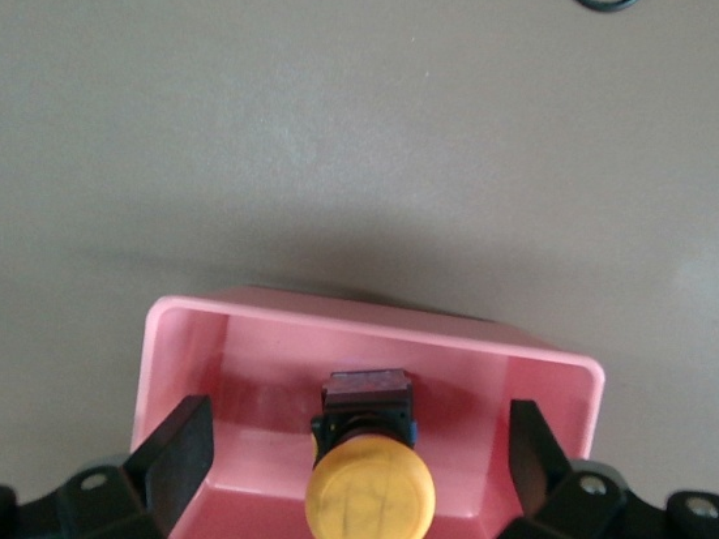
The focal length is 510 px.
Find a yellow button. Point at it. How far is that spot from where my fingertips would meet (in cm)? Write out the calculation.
Where the fingertips would meet: pixel (365, 411), depth: about 16.4 cm
Yellow button: pixel (371, 487), depth: about 14.7 cm
Forward = object depth - fingertip depth = 14.7 - 16.4 = -1.7 cm
Right of the fingertips: about 0.3 cm
Down from the fingertips: about 1.6 cm
Total distance = sqrt(forward^2 + right^2 + down^2) = sqrt((-1.7)^2 + 0.3^2 + 1.6^2) = 2.4 cm
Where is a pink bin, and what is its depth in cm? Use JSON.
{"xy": [255, 349], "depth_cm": 22.1}
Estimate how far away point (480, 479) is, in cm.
23.3
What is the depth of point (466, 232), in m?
0.229
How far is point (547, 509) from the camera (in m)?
0.097
